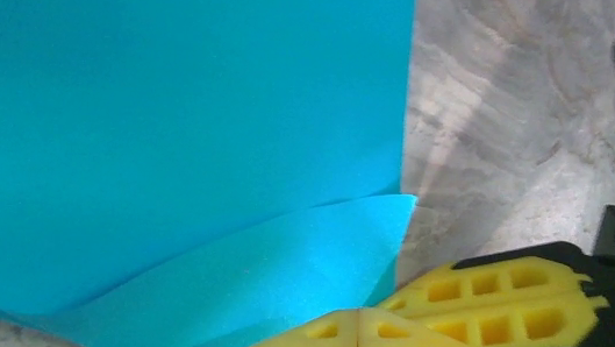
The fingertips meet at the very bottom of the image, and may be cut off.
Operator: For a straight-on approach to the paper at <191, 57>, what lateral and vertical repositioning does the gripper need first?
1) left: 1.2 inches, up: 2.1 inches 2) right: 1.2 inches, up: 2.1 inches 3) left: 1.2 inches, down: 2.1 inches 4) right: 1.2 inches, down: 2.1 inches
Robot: 1)
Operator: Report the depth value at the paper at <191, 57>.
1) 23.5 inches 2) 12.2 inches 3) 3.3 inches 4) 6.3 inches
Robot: 3)
